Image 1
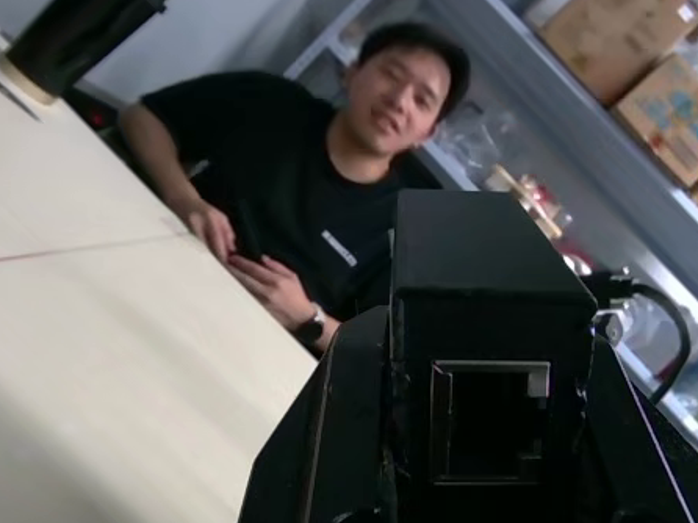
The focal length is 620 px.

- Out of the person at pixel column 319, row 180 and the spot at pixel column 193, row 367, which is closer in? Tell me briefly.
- The spot at pixel column 193, row 367, it seems.
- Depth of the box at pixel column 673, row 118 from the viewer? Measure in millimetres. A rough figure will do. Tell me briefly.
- That's 1324 millimeters.
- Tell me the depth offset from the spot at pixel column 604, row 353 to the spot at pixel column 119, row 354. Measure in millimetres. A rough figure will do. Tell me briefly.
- The spot at pixel column 119, row 354 is farther by 323 millimeters.
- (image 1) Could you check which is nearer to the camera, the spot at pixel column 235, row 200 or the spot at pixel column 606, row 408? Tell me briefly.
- The spot at pixel column 606, row 408, I think.
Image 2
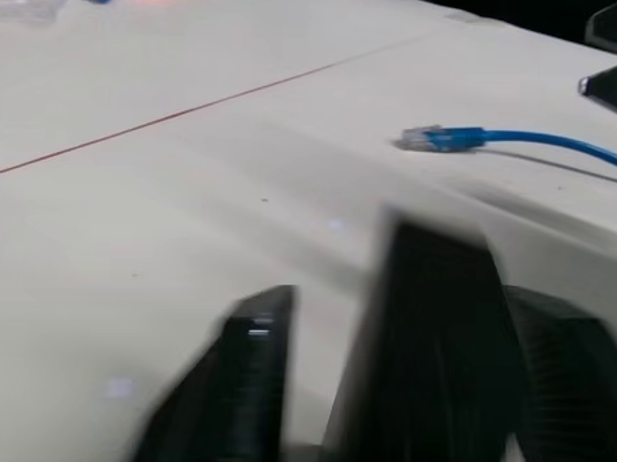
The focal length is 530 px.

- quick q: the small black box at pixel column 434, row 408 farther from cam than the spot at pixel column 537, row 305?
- Nope
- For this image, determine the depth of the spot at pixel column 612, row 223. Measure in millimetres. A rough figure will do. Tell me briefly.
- 214 millimeters, roughly.
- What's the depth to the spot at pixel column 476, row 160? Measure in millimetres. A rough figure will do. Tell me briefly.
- I'd estimate 250 millimeters.
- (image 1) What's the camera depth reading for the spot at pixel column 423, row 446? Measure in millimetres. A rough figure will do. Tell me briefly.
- The camera is 66 millimeters from the spot at pixel column 423, row 446.
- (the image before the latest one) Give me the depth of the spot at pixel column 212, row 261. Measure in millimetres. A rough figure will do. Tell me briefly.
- About 800 millimeters from the camera.
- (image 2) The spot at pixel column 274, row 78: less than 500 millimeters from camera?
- Yep
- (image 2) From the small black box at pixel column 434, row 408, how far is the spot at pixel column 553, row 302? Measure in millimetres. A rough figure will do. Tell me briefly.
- Close to 36 millimeters.
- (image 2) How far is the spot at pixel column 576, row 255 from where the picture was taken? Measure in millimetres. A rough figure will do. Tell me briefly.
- Somewhere near 187 millimeters.
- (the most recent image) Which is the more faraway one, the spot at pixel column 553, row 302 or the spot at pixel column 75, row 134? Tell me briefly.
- The spot at pixel column 75, row 134.
